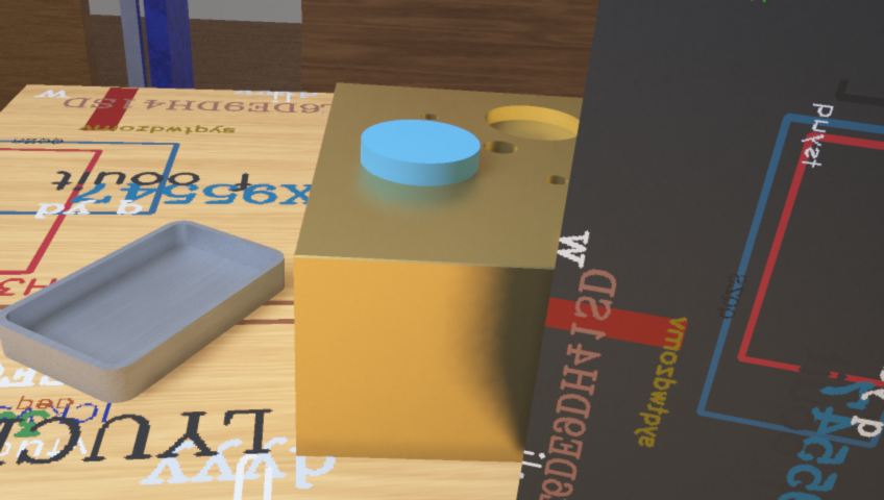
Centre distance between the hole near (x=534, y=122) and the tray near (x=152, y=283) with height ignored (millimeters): 157
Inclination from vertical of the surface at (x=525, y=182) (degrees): 90
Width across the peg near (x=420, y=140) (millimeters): 42
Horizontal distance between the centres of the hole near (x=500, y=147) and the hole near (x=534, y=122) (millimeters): 36
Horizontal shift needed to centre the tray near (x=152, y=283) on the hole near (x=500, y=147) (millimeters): 134
